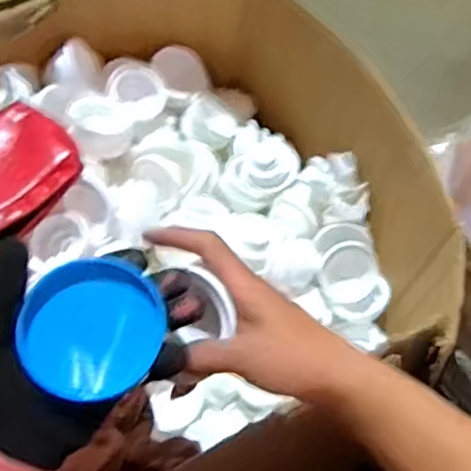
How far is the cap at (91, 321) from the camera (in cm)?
35.4
